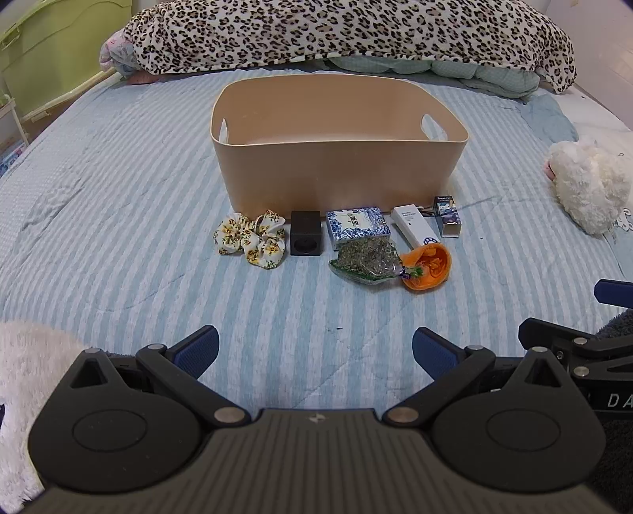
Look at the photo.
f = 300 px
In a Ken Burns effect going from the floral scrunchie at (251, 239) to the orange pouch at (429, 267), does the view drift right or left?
Right
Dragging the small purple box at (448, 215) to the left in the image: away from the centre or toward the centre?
Toward the centre
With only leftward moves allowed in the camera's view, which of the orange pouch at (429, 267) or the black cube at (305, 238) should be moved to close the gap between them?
The orange pouch
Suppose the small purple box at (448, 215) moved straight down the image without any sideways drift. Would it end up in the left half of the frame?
No
